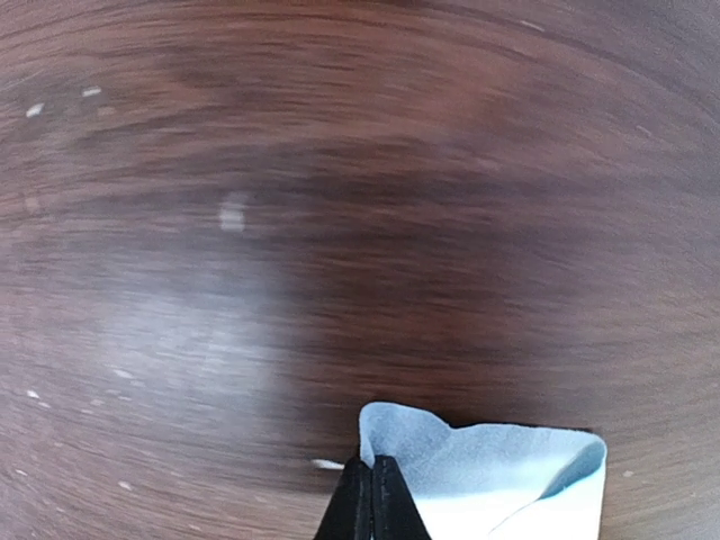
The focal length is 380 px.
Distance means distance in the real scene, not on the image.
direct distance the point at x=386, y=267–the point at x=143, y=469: 10 cm
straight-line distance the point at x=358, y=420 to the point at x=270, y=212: 5 cm
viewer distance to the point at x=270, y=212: 8 cm
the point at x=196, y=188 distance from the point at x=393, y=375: 6 cm
